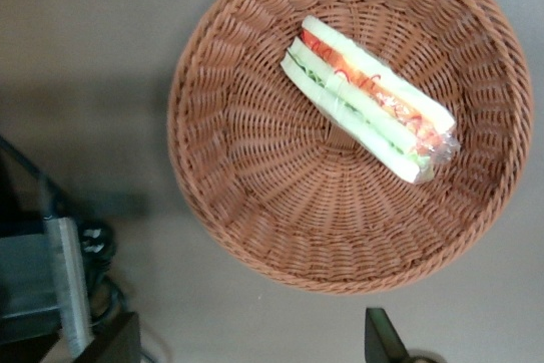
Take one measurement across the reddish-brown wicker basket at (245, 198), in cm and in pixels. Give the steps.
Physical span ≈ 28.5 cm
Edges: (168, 116), (532, 116)
Apparent span = 532 - 168 = 364 px
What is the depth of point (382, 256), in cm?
37.4
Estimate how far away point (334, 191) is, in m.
0.373
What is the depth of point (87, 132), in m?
0.372
